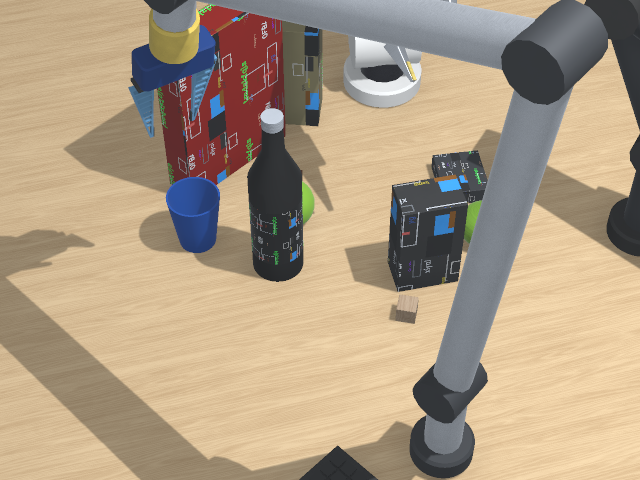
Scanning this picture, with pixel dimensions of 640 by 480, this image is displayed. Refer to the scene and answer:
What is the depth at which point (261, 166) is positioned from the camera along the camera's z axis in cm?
168.1

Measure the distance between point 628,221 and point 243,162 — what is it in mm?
606

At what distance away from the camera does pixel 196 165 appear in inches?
74.47

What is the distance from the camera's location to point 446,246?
1765 millimetres

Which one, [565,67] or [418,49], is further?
[418,49]

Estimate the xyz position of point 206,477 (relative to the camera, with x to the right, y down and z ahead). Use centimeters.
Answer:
(-14.8, 31.1, 162.2)

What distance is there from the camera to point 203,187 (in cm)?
184.9

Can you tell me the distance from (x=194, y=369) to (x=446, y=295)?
384mm

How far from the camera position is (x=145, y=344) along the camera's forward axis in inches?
69.33

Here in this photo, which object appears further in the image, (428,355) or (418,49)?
(428,355)

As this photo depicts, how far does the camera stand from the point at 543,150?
114.1 cm

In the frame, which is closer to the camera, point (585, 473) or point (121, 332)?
point (585, 473)

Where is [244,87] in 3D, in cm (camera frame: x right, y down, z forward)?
(-11.4, -23.0, 187.2)

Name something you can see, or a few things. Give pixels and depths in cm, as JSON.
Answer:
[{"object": "cup", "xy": [191, 203], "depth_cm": 187.1}]

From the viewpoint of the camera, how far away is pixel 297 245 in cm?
179.4

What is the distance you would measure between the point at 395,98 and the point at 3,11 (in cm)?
74.4

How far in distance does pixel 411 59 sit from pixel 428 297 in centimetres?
43.2

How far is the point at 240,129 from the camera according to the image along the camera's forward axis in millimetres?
1926
